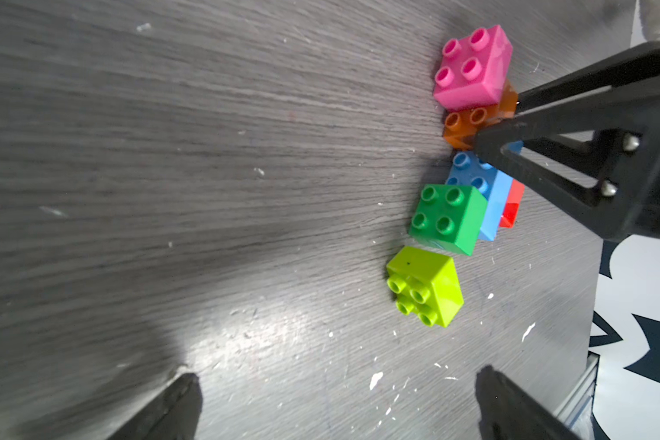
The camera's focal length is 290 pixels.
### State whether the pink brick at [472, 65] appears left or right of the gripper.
right

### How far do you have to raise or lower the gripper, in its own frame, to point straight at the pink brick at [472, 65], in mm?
89 mm up

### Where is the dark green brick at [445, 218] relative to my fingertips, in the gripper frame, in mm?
58 mm to the right, 22 mm up, 76 mm forward

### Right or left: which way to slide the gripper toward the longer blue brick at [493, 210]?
right

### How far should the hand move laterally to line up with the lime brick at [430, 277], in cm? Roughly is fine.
5 cm to the right

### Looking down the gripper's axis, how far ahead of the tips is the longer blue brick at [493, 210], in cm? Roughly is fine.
9 cm

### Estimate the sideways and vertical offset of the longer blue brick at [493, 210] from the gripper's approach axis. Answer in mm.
90 mm to the right, 21 mm up

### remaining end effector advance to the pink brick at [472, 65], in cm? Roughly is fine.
11 cm

